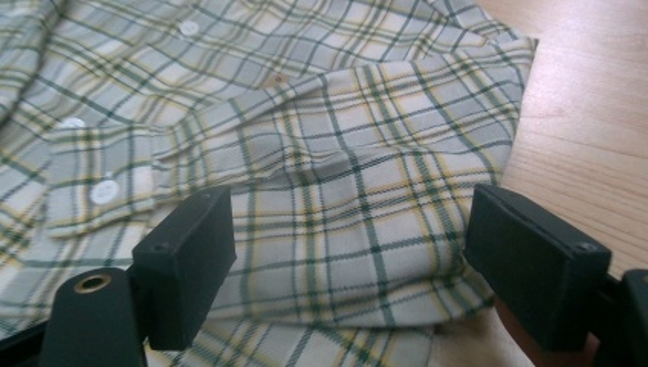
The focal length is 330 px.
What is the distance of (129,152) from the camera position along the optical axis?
13.2 cm

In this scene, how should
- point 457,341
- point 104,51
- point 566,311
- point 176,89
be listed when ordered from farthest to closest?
1. point 104,51
2. point 176,89
3. point 457,341
4. point 566,311

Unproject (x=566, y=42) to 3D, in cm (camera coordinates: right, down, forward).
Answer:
(13.0, -7.6, 17.7)

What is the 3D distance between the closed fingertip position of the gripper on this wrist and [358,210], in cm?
0.5

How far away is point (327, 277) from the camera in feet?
0.327

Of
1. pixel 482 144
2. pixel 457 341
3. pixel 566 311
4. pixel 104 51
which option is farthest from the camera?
pixel 104 51

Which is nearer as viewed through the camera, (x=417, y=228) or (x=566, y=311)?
(x=566, y=311)

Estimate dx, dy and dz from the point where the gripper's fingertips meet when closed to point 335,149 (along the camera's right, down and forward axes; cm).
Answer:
(-0.4, -2.1, 2.5)

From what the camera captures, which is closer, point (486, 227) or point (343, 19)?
point (486, 227)

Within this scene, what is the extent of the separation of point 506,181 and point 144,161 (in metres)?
0.144

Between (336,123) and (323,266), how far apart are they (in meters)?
0.069

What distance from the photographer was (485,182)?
0.370 ft

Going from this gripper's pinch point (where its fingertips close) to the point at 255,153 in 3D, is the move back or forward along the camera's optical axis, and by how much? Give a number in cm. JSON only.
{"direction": "forward", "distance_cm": 2.2}

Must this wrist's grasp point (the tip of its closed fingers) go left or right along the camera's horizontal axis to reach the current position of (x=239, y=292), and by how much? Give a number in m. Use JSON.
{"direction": "left", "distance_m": 0.035}

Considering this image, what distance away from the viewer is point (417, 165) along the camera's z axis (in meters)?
0.118

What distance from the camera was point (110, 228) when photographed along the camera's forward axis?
0.117 metres

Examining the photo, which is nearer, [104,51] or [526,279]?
[526,279]

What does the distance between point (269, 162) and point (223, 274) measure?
57 millimetres

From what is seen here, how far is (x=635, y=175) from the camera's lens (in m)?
0.131

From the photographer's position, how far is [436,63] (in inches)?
6.42

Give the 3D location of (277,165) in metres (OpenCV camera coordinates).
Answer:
(-0.018, -0.007, 0.131)

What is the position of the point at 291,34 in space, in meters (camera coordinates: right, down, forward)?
(-0.018, -0.084, 0.188)

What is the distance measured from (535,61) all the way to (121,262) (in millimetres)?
206

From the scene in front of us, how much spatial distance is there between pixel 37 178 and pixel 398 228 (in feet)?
0.477

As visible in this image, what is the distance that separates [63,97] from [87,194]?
75 mm

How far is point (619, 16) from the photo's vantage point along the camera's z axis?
0.187 m

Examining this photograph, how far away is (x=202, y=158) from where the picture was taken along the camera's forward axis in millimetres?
134
